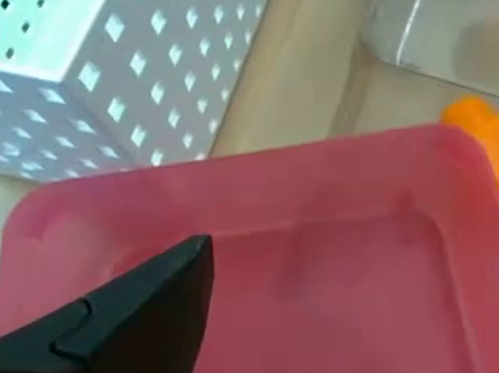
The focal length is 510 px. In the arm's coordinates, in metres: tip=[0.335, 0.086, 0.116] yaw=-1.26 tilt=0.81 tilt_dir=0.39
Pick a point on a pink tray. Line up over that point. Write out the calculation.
Pink tray: at (366, 348)
Going straight down, the gripper lands at: (365, 334)
Gap right in the picture ≈ 0.000 m
Gap up in the picture ≈ -0.006 m
Picture right, in the arm's axes = (cos(yaw), sin(yaw)) = (cos(-1.26), sin(-1.26)) = (0.306, -0.952)
Picture up, in the arm's axes = (-sin(yaw), cos(yaw)) = (0.952, 0.306)
Move = gap right · picture right + gap up · picture up = 0.000 · (0.306, -0.952) + (-0.006) · (0.952, 0.306) = (-0.006, -0.002) m
Goal = tip + move = (0.335, 0.086) + (-0.006, -0.002) = (0.329, 0.084) m
Length of the move = √((-0.006)² + (-0.002)²) = 0.006 m
Lined up before moving (within 0.02 m)? 0.006 < 0.02, so yes
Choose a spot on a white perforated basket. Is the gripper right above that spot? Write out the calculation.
White perforated basket: at (41, 5)
Going straight down, the gripper lands at: (365, 334)
Gap right in the picture ≈ -0.195 m
Gap up in the picture ≈ 0.196 m
Picture right, in the arm's axes = (cos(yaw), sin(yaw)) = (cos(-1.26), sin(-1.26)) = (0.306, -0.952)
Picture up, in the arm's axes = (-sin(yaw), cos(yaw)) = (0.952, 0.306)
Move = gap right · picture right + gap up · picture up = -0.195 · (0.306, -0.952) + 0.196 · (0.952, 0.306) = (0.127, 0.246) m
Goal = tip + move = (0.335, 0.086) + (0.127, 0.246) = (0.462, 0.332) m
Length of the move = √(0.127² + 0.246²) = 0.277 m
Lined up (within 0.02 m)? 0.277 ≥ 0.02, so no
